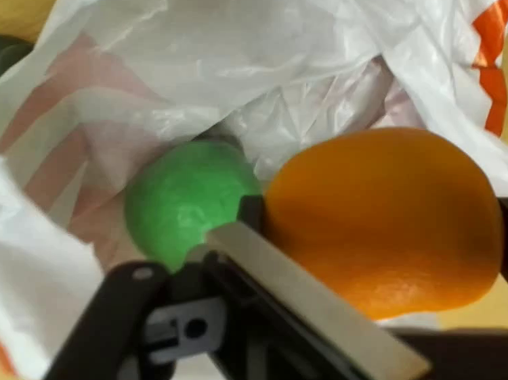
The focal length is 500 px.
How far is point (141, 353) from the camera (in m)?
0.084
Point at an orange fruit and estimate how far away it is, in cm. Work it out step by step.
Pixel: (385, 211)
Edges: (369, 130), (396, 315)
Size in pixels = sqrt((396 - 369)^2 + (315 - 130)^2) = 187 px
Physical size: about 5.3 cm
Distance from the camera = focal length * physical size / size in pixels = 500 * 5.3 / 187 = 14.2 cm
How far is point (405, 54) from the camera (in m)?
0.229
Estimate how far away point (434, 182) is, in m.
0.134
